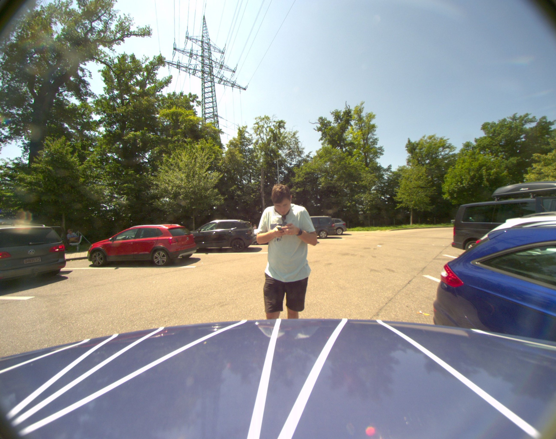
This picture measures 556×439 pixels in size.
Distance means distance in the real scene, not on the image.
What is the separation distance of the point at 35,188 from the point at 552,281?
1922 centimetres

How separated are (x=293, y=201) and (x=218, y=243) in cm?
1818

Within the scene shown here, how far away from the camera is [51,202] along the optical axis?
11.1m

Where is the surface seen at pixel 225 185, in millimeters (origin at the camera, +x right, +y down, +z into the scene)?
(-7069, -4740, 25831)

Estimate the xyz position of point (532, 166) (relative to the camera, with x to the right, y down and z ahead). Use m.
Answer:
(19.22, -4.20, 14.78)

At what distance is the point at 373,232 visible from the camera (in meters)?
19.6

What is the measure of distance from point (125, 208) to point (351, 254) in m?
22.8

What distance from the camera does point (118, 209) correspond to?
19.9 meters

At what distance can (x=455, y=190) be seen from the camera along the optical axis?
82.1 feet

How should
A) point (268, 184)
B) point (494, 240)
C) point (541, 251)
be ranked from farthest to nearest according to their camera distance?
1. point (268, 184)
2. point (494, 240)
3. point (541, 251)

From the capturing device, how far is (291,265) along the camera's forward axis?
1.87 meters

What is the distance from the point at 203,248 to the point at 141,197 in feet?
53.0

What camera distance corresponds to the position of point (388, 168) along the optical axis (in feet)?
127

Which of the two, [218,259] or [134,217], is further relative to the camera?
[134,217]

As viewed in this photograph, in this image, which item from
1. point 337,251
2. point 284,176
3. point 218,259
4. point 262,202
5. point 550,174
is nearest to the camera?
point 218,259

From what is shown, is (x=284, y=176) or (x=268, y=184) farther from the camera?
(x=268, y=184)

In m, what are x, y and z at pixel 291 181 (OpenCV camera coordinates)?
(1.76, -5.75, 28.05)

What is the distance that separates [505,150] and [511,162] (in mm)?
4582

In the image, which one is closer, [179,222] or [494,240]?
[494,240]

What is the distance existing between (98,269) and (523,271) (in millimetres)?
10061

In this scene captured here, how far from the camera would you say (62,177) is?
11.9m

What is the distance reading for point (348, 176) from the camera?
29.9m

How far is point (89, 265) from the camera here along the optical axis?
7067 millimetres
